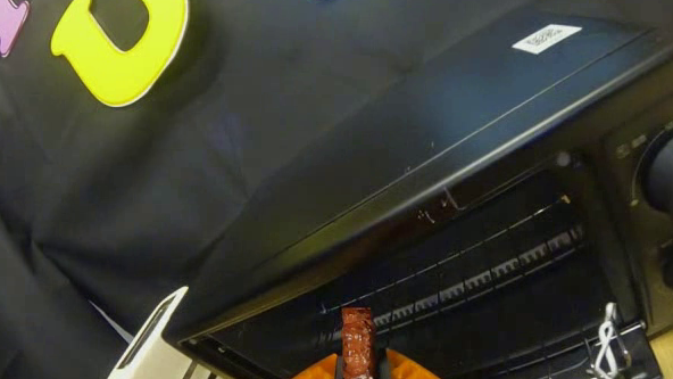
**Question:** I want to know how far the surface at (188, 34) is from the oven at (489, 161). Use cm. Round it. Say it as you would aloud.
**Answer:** Forty-nine centimetres.

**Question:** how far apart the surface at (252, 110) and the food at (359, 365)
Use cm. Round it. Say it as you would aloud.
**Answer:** Forty-two centimetres.

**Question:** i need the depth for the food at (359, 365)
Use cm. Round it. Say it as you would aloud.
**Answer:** Eleven centimetres.

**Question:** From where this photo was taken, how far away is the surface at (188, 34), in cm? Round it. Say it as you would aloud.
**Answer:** Forty-four centimetres.

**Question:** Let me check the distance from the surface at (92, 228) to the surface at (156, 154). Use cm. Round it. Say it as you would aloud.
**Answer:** Twenty-eight centimetres.

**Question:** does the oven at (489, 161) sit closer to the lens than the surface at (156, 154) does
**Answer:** Yes.

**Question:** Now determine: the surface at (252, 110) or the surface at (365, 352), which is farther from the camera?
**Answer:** The surface at (252, 110).

